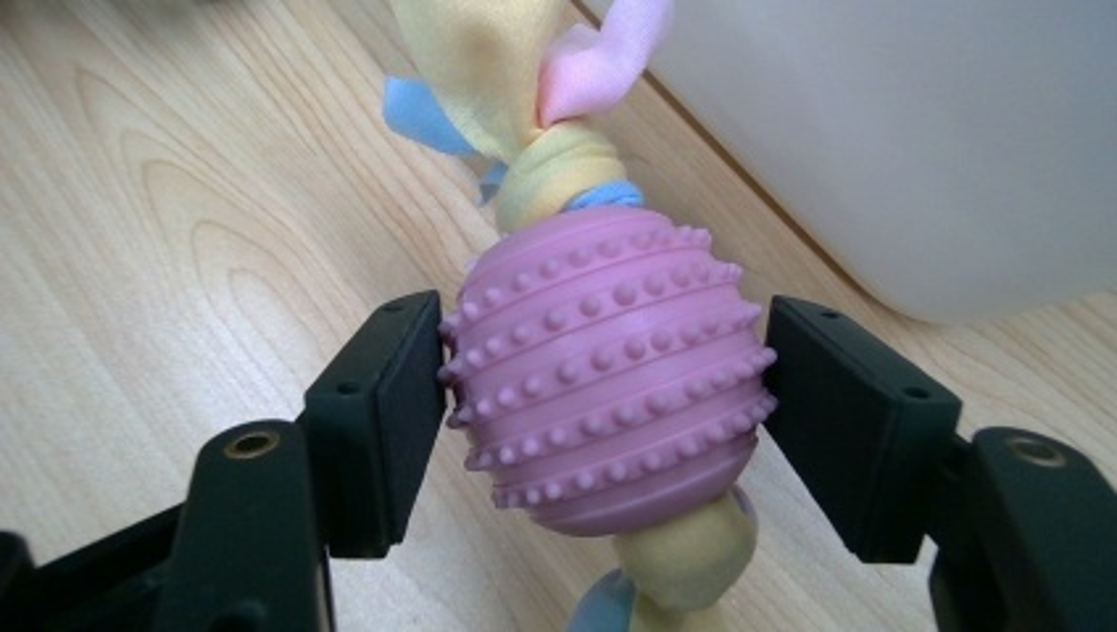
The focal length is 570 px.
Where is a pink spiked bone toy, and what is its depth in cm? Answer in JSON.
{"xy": [607, 364], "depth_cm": 7.8}
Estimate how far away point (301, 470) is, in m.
0.063
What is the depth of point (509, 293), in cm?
8.6
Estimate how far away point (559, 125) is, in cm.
11.1
